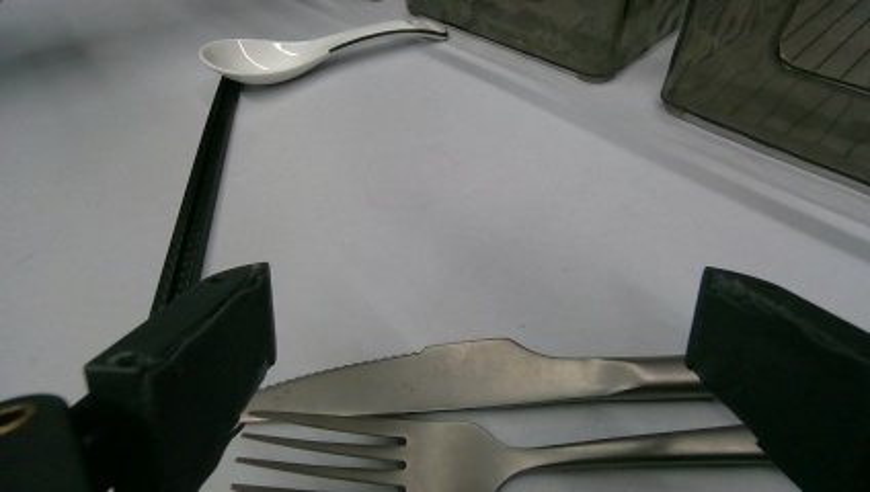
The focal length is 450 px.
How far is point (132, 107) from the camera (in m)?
0.257
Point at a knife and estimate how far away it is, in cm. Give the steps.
Position in the image: (479, 374)
Endpoints: (473, 342), (476, 407)
Size in the image = sqrt((476 - 473)^2 + (407 - 342)^2) = 65 px
Real size: about 1.9 cm
Distance = focal length * real size / size in the image = 450 * 1.9 / 65 = 13.2 cm
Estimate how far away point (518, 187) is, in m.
0.174
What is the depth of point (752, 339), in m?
0.073
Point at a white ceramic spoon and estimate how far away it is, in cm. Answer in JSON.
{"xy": [257, 62], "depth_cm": 24.7}
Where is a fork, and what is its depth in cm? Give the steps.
Position in the image: (448, 456)
Endpoints: (305, 450), (750, 464)
Size in the image = sqrt((750 - 305)^2 + (464 - 450)^2) = 445 px
Real size: about 11.0 cm
Distance = focal length * real size / size in the image = 450 * 11.0 / 445 = 11.1 cm
